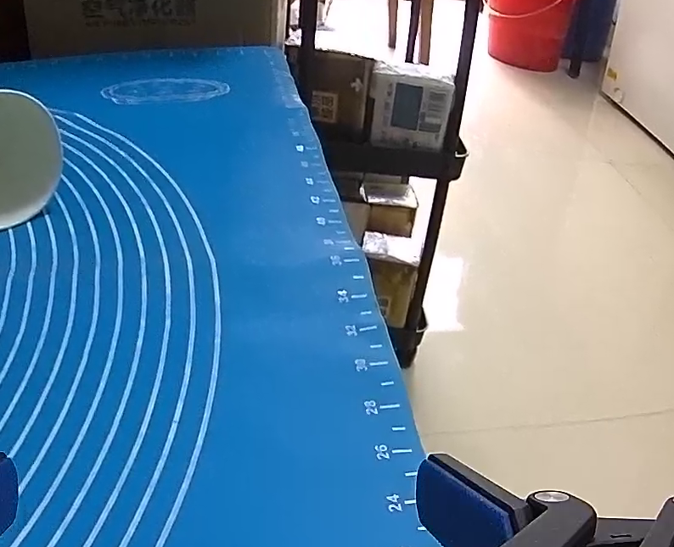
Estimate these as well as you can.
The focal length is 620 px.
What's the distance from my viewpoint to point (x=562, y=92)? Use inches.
79.2 in.
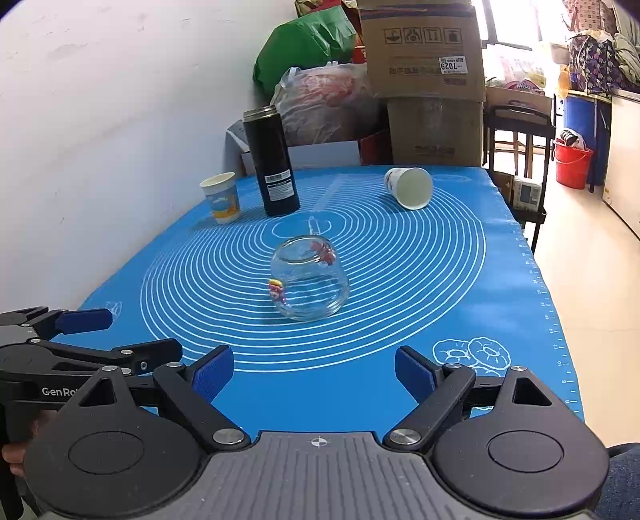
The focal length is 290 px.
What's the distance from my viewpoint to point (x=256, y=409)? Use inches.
8.9 in.
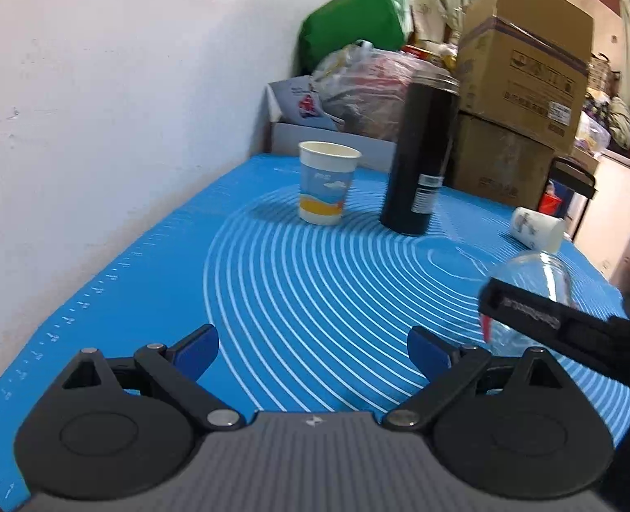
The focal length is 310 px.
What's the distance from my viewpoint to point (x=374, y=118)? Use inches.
24.7 in.
